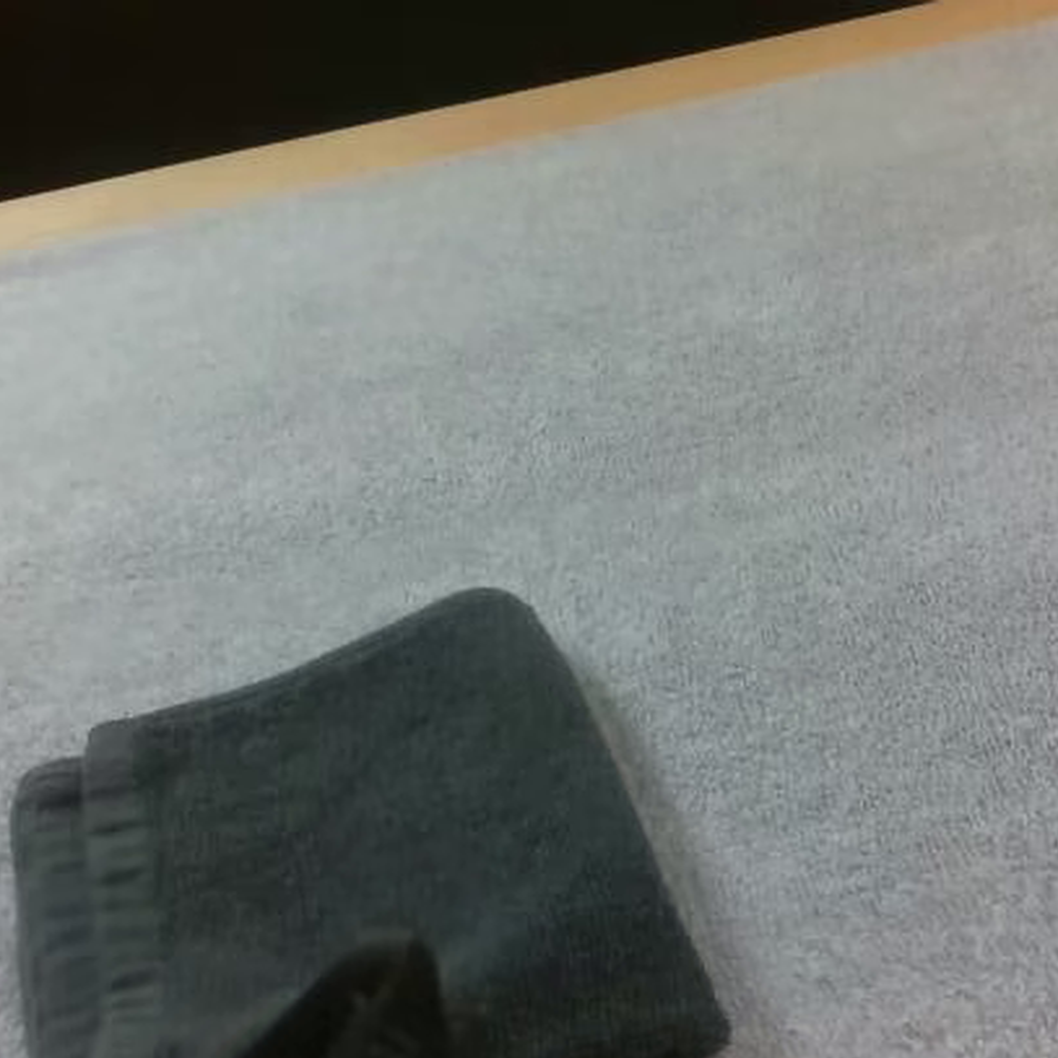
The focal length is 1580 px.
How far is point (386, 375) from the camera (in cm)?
55.0
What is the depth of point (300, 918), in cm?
35.8
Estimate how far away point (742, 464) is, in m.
0.486
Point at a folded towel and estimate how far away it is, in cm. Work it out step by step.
Location: (341, 872)
Edges: (22, 987), (636, 809)
Span in pixels = sqrt((636 - 22)^2 + (987 - 809)^2) = 639 px
Physical span ≈ 14.5 cm
Distance = focal length * physical span / span in pixels = 1580 * 14.5 / 639 = 35.9 cm
